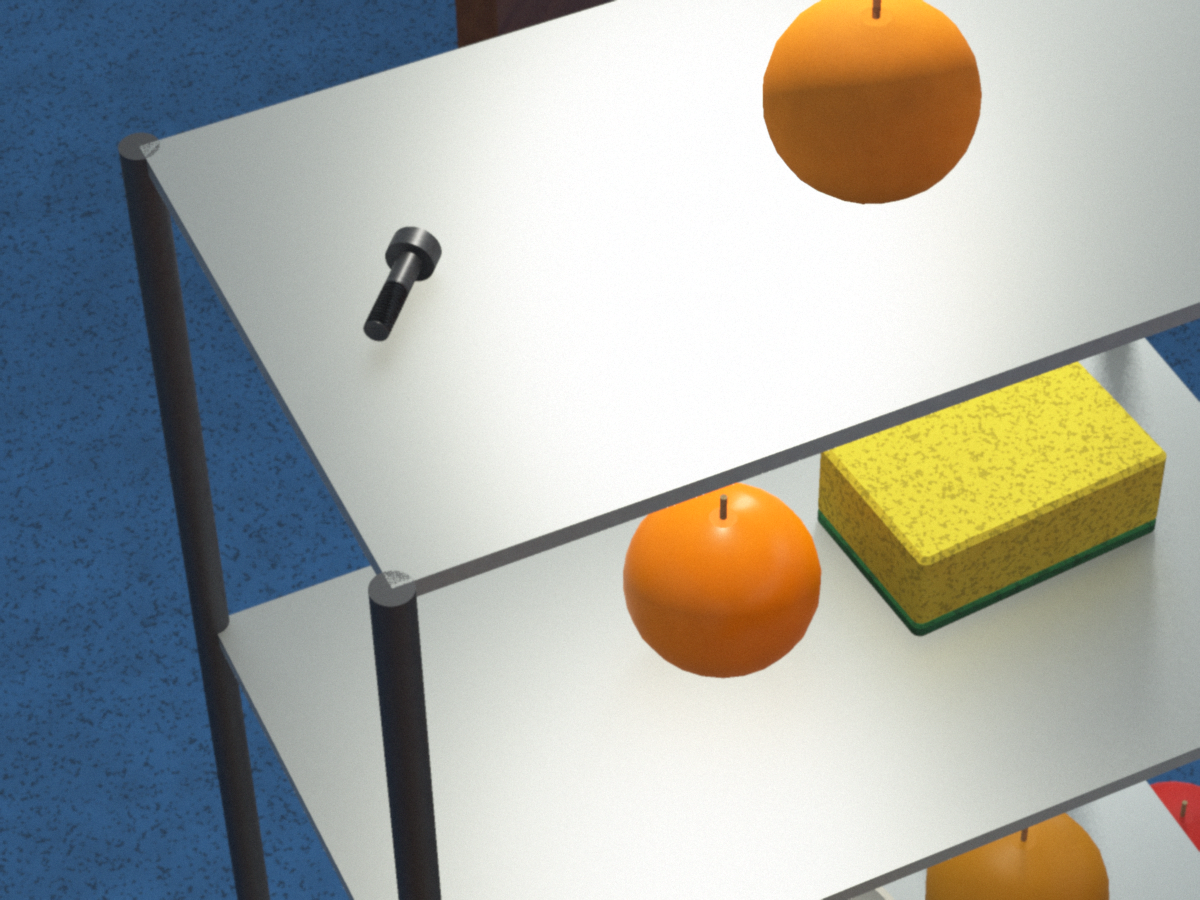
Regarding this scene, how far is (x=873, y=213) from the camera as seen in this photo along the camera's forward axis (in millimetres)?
966

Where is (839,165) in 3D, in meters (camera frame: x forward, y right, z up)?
(0.937, 0.069, 0.082)

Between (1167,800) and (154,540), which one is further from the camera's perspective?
(154,540)

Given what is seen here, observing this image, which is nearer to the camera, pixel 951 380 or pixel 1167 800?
pixel 951 380

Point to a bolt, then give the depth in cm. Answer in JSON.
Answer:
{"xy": [407, 268], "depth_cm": 93.6}

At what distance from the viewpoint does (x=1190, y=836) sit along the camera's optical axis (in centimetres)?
155.5

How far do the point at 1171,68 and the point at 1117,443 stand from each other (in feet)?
0.60

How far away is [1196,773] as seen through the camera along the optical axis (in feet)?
9.16

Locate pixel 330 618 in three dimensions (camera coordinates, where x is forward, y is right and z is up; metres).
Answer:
(1.152, -0.096, -0.060)

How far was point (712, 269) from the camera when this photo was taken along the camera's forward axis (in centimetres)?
95.0

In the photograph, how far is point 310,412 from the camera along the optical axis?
91.1cm

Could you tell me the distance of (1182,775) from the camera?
109.85 inches

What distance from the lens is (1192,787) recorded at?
62.27 inches

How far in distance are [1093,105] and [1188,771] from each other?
186.9 cm

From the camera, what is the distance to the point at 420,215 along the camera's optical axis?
0.97 m

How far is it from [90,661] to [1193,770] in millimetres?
979

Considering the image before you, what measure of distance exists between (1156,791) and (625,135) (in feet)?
2.28

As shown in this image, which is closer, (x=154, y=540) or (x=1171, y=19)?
(x=1171, y=19)
